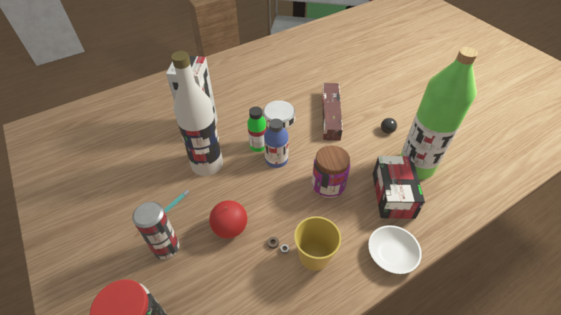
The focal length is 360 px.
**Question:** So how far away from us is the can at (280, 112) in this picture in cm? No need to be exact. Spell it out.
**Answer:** Ninety-two centimetres

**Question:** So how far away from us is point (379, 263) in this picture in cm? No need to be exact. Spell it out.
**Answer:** Sixty-eight centimetres

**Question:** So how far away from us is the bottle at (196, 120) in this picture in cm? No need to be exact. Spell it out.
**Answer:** Seventy centimetres

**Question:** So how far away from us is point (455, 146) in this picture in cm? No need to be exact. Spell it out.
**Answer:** Eighty-nine centimetres

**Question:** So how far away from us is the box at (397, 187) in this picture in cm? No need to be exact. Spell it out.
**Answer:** Seventy-three centimetres

